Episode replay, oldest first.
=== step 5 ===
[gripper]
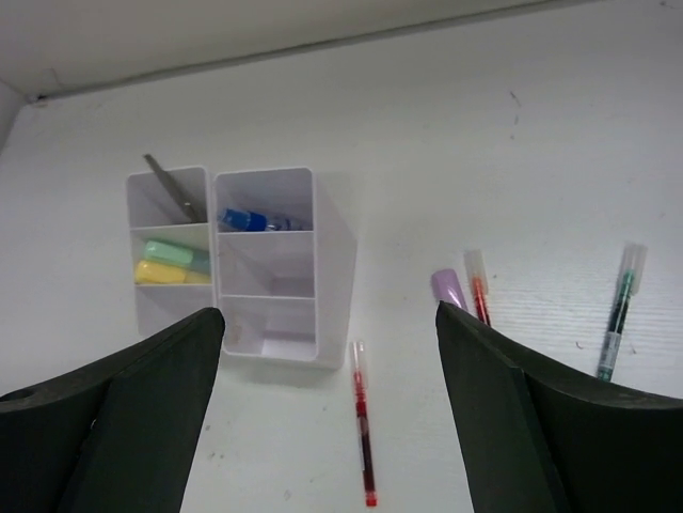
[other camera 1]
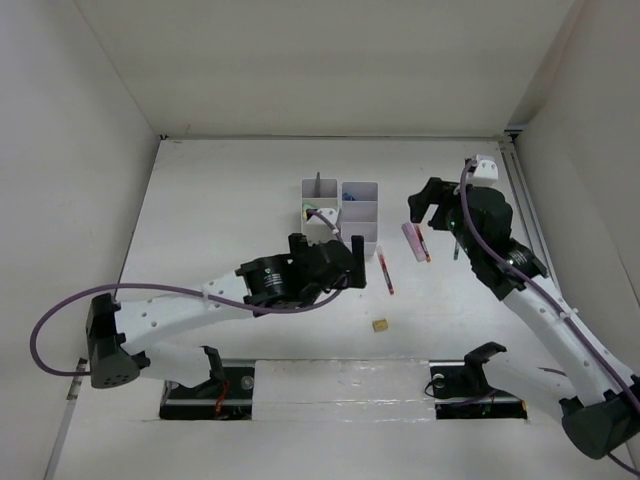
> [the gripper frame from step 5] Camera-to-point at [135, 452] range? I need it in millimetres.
87 millimeters
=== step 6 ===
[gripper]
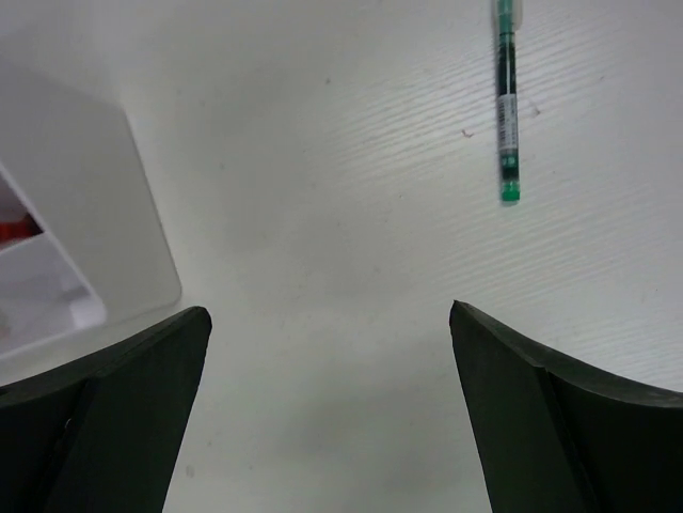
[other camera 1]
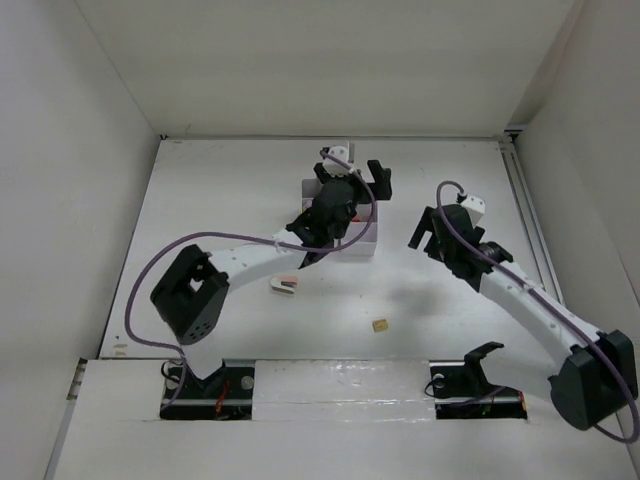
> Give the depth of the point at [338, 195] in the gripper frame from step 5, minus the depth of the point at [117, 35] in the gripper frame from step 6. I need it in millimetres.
194 millimeters
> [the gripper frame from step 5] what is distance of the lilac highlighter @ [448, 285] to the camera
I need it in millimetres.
398 millimeters
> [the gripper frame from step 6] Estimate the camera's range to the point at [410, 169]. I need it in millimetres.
252 millimeters
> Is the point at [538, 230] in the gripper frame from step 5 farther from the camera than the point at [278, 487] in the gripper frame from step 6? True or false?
true
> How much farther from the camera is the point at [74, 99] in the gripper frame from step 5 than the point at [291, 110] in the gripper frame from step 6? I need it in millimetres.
449 millimeters
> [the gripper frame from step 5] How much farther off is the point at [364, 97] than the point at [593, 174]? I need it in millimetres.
119 millimeters
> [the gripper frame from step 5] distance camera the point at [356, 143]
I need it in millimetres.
496 millimeters
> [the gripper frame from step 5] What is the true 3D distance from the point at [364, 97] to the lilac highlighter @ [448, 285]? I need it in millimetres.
264 millimeters
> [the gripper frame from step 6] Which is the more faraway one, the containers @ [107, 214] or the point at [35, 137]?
the containers @ [107, 214]
